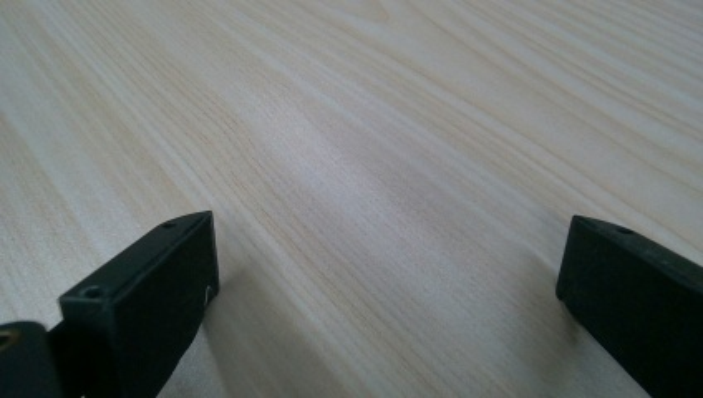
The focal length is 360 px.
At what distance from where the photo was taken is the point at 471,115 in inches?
4.89

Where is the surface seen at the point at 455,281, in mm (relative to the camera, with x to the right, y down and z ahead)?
(28, 22, 98)

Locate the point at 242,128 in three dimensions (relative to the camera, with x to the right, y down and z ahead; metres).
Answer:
(-0.037, -0.024, 0.122)

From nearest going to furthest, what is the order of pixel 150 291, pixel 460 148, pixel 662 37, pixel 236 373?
pixel 150 291 → pixel 236 373 → pixel 460 148 → pixel 662 37

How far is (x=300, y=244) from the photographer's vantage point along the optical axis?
10.3 centimetres

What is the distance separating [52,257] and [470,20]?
16.7 centimetres

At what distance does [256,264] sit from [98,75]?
0.100 meters

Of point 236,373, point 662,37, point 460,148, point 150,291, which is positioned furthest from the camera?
point 662,37

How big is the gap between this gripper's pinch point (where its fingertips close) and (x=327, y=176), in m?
0.021

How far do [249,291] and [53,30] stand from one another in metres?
0.142

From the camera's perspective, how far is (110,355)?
5.0 cm

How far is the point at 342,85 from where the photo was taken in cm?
13.1

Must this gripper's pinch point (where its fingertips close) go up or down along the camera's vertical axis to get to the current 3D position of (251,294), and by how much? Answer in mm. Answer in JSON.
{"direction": "down", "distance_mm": 19}

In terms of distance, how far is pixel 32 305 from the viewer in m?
0.095

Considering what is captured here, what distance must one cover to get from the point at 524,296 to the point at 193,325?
0.081 meters

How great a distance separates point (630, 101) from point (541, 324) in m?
0.091

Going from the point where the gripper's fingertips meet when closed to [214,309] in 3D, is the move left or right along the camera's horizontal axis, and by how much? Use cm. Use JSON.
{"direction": "left", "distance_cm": 4.5}

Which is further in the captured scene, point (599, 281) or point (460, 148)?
point (460, 148)

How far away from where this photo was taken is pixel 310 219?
10.6 centimetres

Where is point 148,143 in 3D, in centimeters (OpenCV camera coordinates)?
(-6.7, -1.8, 11.9)

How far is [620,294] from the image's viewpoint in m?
0.067

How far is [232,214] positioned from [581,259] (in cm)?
9.0

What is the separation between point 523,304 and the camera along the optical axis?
9.4cm

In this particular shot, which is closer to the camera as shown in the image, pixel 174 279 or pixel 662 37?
pixel 174 279

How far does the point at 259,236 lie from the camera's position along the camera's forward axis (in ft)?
0.341

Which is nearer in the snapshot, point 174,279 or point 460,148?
point 174,279

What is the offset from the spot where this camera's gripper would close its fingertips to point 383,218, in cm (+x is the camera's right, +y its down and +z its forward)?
(0.1, -0.1, -0.6)
